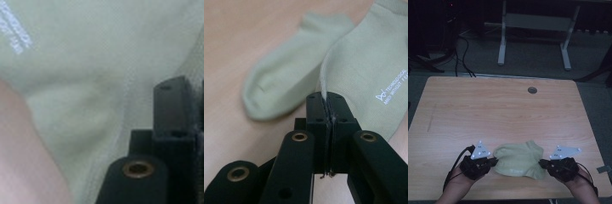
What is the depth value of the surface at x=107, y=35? 13.5 centimeters
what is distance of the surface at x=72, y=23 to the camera 14.1 centimeters
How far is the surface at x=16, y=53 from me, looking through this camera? 14.1 centimeters
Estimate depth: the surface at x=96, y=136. 12.7 centimeters
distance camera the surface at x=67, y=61 13.5 centimeters
